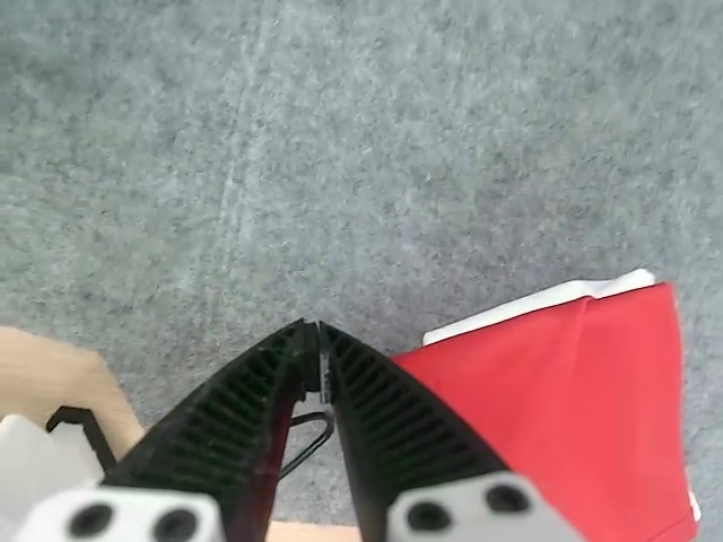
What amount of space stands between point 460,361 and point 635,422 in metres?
0.09

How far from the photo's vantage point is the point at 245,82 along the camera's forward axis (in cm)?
20.7

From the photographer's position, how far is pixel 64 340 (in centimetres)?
22.4

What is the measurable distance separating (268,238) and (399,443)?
0.15m

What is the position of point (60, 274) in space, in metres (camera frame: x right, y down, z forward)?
(-0.123, 0.005, 0.216)

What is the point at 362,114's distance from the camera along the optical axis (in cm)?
21.8

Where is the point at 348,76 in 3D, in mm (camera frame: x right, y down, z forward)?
(-2, -78, 213)

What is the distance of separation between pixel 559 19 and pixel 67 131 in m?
0.21

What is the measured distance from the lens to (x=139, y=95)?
0.20 metres

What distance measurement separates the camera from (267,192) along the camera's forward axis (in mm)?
221

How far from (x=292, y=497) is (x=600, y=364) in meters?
0.17

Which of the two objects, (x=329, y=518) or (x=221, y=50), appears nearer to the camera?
(x=221, y=50)

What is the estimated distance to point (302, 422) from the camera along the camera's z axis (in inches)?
10.05

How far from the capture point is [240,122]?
0.692 ft

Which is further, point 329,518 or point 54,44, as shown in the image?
point 329,518

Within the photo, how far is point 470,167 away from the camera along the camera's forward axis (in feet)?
0.77

